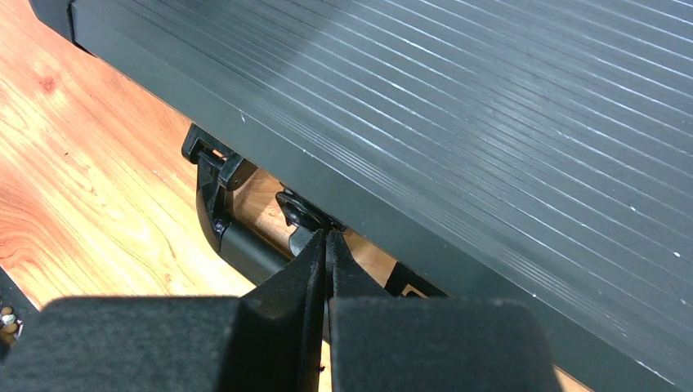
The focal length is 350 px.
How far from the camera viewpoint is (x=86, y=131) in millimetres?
251

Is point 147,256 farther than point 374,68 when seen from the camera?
Yes

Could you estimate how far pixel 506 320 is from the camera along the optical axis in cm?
3.3

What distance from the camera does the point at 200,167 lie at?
0.599ft

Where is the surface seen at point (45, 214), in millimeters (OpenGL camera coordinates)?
(-208, -14, -243)

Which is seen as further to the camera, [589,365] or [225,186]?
[225,186]

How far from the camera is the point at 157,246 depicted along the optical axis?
0.22m

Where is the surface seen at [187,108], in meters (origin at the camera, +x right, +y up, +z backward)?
(-0.056, 0.031, -0.127)

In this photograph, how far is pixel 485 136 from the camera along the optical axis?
100mm

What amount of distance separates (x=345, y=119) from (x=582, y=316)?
83 millimetres

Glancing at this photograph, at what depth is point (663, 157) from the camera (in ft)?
0.29

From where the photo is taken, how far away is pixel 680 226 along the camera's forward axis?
8.6 centimetres

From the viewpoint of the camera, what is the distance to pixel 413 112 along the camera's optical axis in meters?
0.10

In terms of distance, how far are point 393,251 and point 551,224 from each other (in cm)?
4.3

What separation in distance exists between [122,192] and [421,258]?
0.22 m

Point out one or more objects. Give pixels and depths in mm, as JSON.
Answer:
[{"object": "closed case", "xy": [507, 107], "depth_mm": 100}]

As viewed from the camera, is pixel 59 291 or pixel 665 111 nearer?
pixel 665 111

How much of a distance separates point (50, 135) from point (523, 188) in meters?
0.31
